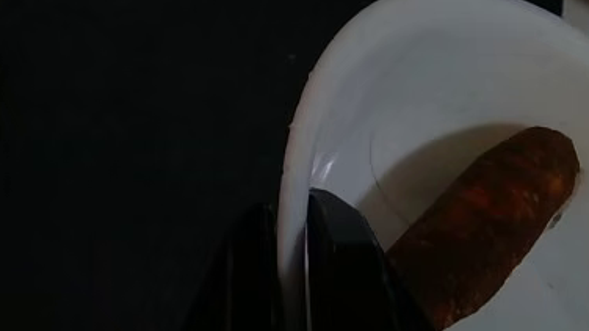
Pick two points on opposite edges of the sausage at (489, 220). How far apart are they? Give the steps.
True size ≈ 2.2 cm
Endpoints: (452, 184), (525, 255)
Size in the image = √((525 − 452)² + (255 − 184)²) = 102 px
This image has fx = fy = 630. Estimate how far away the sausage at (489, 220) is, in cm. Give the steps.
Depth = focal length × true size / size in the image = 630 × 2.2 / 102 = 13.6 cm
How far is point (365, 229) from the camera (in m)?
0.091
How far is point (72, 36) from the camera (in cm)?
57.1
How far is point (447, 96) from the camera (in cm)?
15.4
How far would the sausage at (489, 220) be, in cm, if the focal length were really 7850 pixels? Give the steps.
Depth = focal length × true size / size in the image = 7850 × 2.2 / 102 = 169.3 cm
